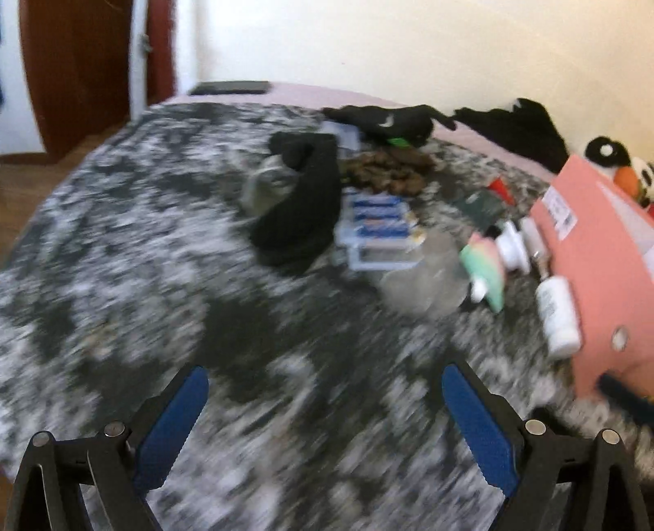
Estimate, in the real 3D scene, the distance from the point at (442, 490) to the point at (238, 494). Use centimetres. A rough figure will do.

15 centimetres.

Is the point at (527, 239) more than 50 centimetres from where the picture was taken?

No.

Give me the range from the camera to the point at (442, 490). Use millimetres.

144 millimetres.

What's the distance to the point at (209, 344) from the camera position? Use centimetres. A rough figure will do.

19 centimetres.

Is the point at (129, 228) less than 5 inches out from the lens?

No.

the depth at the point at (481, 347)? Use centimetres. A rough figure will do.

21 centimetres.

